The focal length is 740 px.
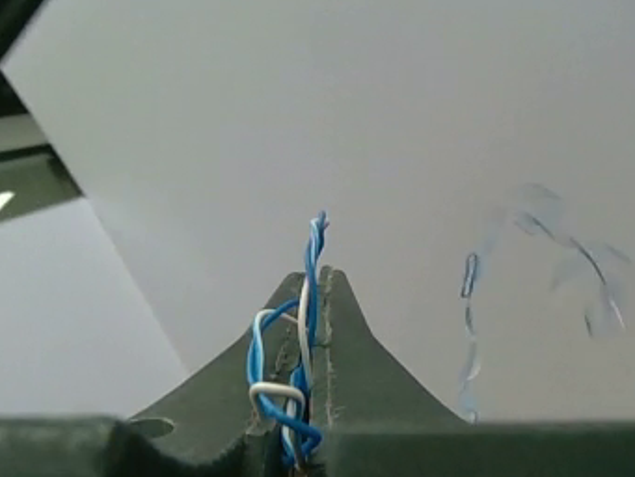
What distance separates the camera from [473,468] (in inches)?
1.30

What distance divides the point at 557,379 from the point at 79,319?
0.678 meters

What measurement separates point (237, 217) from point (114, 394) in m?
0.326

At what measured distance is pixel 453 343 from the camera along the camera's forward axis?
92.9 centimetres

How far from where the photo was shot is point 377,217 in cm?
91.8

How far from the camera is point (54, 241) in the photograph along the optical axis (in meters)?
1.117

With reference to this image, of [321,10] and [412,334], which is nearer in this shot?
[321,10]

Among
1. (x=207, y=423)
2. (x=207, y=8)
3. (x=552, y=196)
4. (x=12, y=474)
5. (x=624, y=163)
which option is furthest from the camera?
(x=207, y=8)

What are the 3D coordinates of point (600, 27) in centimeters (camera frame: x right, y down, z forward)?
(28.4, -21.2, 71.5)

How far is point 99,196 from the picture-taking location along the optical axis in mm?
1175

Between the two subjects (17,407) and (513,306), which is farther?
(17,407)

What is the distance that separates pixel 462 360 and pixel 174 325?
47.6cm

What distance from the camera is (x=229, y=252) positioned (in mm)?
1062

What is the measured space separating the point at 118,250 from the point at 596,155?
764 mm

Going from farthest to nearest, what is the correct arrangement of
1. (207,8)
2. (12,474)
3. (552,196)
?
(207,8) > (552,196) > (12,474)

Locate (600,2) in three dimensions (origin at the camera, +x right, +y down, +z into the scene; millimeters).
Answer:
(281, -234, 707)

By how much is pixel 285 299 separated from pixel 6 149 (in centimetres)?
516.7

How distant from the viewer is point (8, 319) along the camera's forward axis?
1.019 metres

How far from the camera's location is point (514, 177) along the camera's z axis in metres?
0.814

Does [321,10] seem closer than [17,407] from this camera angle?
Yes

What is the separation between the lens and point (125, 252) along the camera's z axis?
3.865 feet

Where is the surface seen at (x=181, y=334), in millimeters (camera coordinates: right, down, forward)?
(-213, 149, 1176)

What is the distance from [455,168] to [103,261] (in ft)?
1.986
